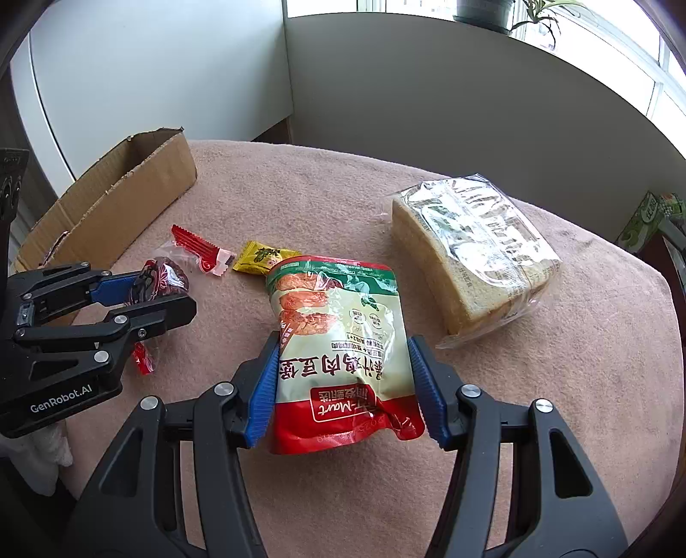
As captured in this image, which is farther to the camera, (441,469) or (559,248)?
(559,248)

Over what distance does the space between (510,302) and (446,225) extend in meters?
0.061

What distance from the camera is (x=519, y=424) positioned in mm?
61

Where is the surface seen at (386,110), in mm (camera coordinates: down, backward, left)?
(-418, -595, -112)

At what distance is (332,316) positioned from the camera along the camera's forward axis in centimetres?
11.4

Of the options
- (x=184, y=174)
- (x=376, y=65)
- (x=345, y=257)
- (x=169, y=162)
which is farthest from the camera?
(x=376, y=65)

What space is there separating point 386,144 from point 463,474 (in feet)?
2.472

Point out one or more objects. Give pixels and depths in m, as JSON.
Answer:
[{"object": "green-and-red snack pouch", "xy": [338, 343], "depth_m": 0.104}, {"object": "bagged bread loaf", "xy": [476, 253], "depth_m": 0.136}]

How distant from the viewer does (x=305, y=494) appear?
0.093m

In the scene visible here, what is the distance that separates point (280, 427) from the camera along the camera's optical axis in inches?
3.37

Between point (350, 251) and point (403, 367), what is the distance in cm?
9.6

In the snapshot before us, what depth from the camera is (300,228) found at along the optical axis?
200 millimetres

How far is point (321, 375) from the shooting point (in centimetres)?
9.6

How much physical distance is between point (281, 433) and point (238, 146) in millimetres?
324

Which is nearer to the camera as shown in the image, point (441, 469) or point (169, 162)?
point (441, 469)

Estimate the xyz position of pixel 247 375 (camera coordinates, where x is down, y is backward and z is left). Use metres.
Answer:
(0.037, -0.084, 0.034)

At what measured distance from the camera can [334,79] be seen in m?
0.572

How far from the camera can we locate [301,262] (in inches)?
5.36
